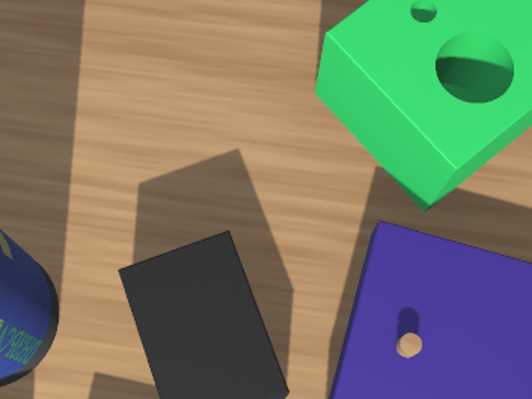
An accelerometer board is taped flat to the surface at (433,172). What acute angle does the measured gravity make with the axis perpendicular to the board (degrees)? around 90 deg
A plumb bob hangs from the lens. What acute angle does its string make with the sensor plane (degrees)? around 75 deg
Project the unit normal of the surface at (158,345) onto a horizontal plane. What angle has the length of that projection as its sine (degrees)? around 0 deg
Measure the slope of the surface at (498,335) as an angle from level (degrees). around 0 deg
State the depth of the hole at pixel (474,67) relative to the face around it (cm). around 4 cm
